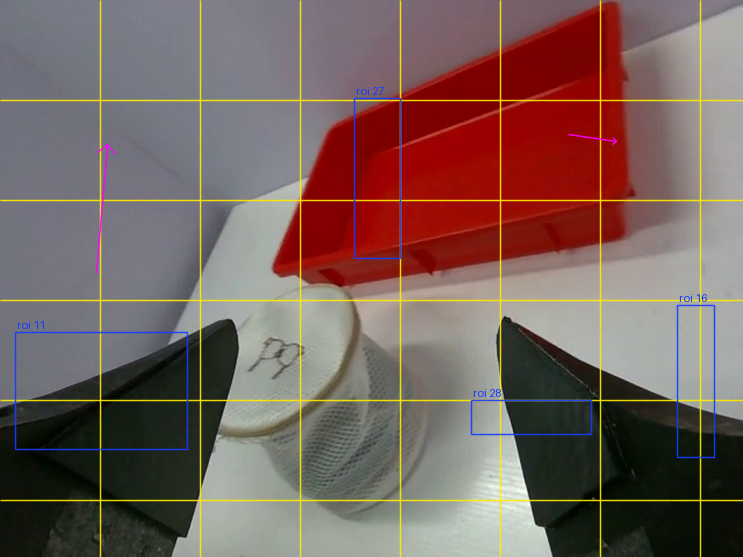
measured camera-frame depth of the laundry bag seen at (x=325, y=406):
35 centimeters
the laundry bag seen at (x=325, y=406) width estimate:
13 centimeters
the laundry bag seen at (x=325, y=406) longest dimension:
21 centimeters
